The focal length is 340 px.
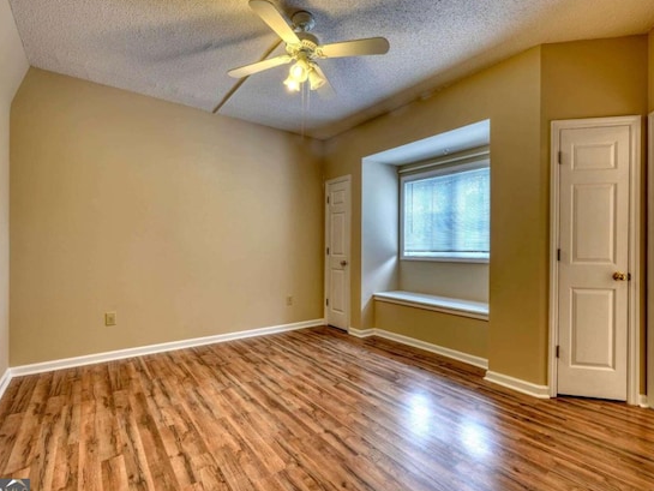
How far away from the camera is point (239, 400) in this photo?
8.29 feet

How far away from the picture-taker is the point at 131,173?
3.50 m

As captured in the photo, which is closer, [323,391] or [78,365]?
[323,391]

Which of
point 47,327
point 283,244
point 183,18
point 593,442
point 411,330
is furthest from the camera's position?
point 283,244

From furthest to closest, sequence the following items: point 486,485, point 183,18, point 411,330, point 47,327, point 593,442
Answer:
point 411,330 → point 47,327 → point 183,18 → point 593,442 → point 486,485

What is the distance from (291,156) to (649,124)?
3.61 metres

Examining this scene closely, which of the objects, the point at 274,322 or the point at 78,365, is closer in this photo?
the point at 78,365

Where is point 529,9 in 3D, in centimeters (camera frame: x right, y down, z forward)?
(130, -151, 213)

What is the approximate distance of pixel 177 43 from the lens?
2.61 metres

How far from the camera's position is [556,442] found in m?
1.92

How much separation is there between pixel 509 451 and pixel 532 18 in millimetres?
2702

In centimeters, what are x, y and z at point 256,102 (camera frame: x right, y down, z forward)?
(-75, -153, 366)

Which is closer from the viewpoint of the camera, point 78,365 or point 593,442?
point 593,442

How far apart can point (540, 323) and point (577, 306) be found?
0.29 metres

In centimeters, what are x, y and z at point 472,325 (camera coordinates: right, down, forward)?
(141, 78, 322)

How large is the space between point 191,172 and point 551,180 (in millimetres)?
3487

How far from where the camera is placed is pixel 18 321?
9.78 ft

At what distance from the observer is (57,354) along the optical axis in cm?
314

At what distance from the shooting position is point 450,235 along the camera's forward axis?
4049mm

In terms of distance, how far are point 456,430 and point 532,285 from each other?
1.25 metres

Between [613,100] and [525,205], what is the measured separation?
3.06ft

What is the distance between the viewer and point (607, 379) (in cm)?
240

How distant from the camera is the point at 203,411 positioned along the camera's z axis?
237cm
